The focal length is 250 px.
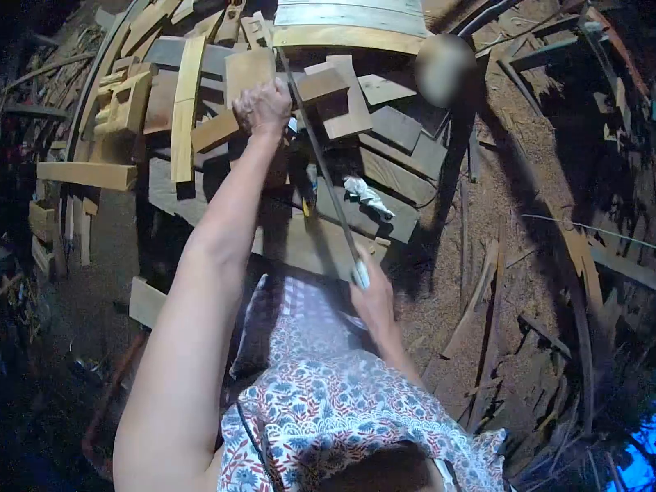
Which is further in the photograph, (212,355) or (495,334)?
(495,334)

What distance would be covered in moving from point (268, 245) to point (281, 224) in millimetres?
54

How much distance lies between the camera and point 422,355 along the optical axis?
1305mm

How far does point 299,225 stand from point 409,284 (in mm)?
935

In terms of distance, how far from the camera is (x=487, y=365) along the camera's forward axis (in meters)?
1.234

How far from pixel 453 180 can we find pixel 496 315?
34.55 inches

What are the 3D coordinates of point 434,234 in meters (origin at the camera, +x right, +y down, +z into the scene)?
(0.541, -0.057, 1.210)

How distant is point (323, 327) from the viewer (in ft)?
1.436

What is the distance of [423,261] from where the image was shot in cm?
123.5

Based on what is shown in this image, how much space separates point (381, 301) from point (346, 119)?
0.303 meters

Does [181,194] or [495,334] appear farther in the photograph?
[495,334]

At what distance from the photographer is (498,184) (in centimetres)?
119.1

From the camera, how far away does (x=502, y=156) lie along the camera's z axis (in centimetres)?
114.4

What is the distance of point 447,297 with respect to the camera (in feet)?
4.428

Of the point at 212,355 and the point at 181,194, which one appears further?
the point at 181,194

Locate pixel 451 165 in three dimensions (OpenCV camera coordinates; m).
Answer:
(0.630, -0.420, 1.141)

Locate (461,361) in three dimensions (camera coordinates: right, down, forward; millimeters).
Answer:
(816, 728, 1297)

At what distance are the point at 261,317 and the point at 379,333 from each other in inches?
9.35

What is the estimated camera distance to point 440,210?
117.8 centimetres

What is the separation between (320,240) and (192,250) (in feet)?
1.042

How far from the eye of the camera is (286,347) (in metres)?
0.365

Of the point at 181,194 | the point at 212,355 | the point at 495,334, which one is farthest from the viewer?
the point at 495,334

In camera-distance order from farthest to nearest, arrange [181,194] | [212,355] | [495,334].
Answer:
[495,334] > [181,194] > [212,355]
